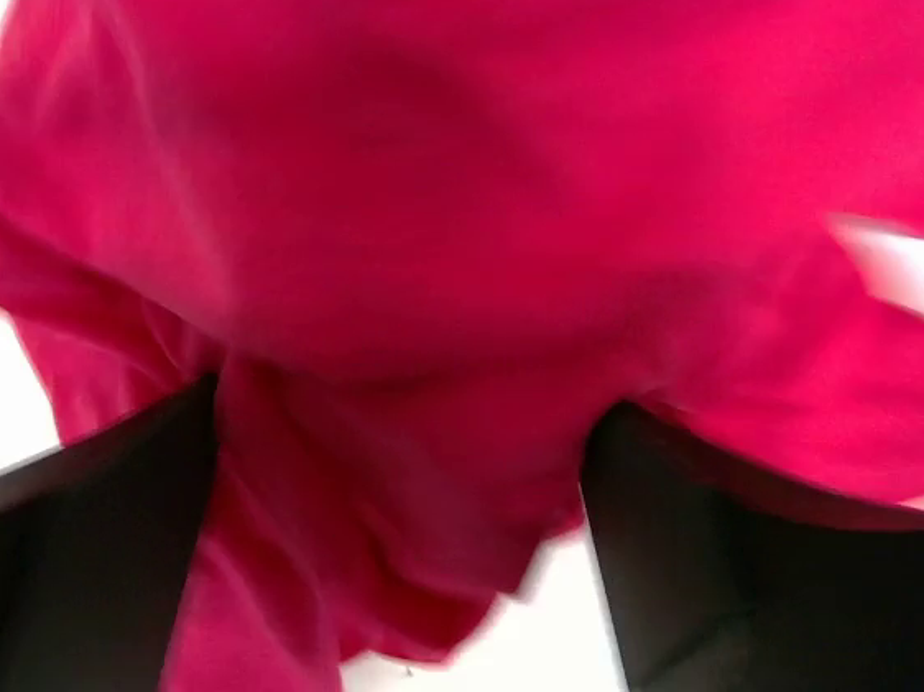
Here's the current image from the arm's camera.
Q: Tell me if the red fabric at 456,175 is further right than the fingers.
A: Yes.
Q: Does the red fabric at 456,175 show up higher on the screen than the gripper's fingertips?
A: Yes.
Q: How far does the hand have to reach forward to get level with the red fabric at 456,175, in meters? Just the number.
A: 0.007
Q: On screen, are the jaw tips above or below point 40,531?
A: Above.
